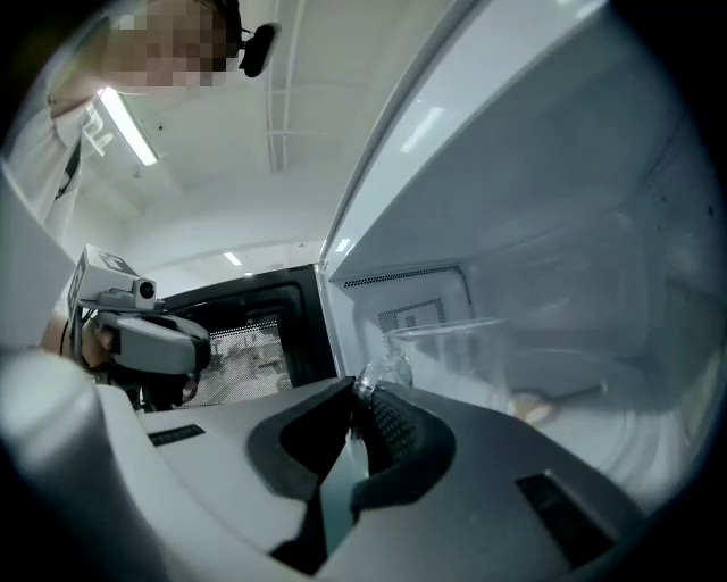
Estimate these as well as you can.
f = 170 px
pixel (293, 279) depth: 8.4 inches
